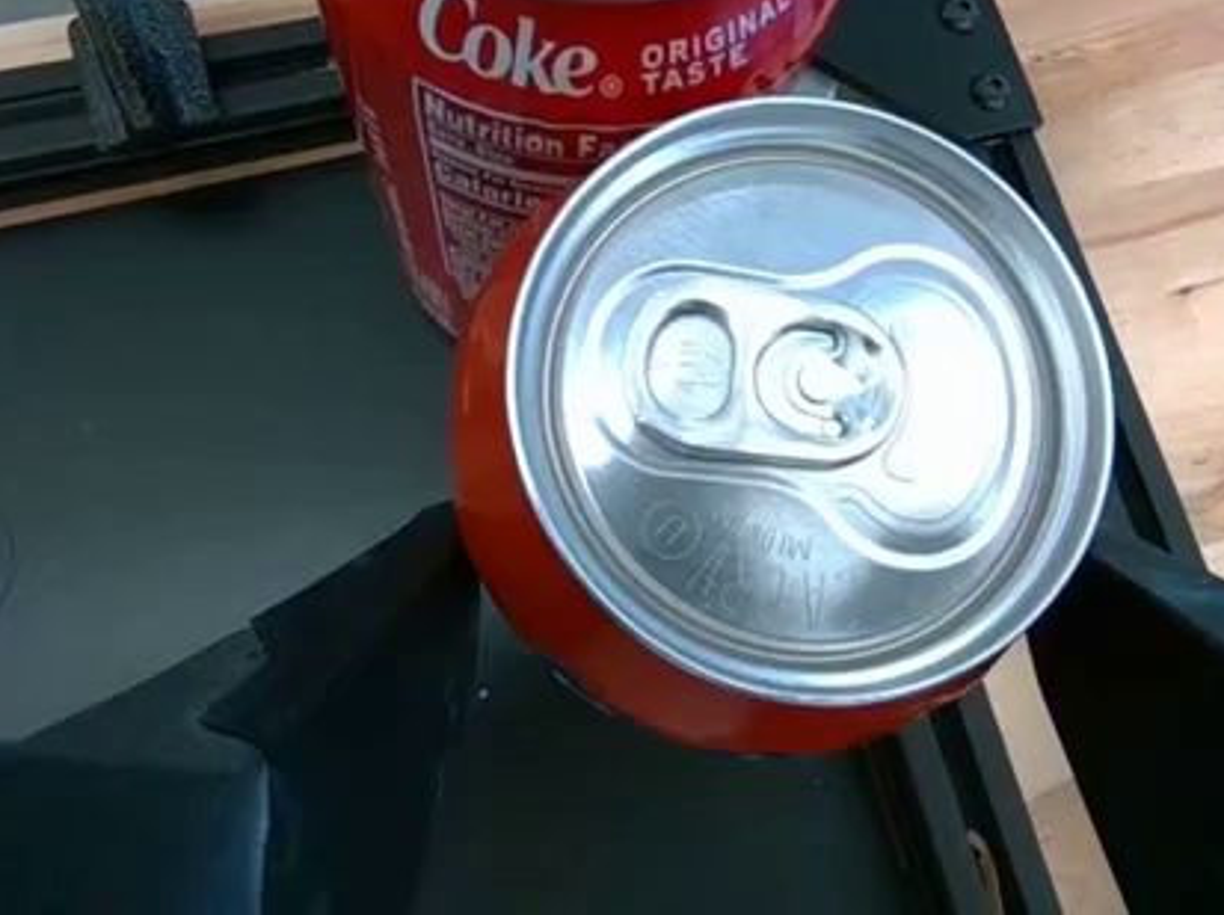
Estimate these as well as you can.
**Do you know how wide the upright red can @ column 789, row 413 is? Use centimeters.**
I'd put it at 6.0 cm.

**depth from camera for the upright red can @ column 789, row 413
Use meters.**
Around 0.081 m.

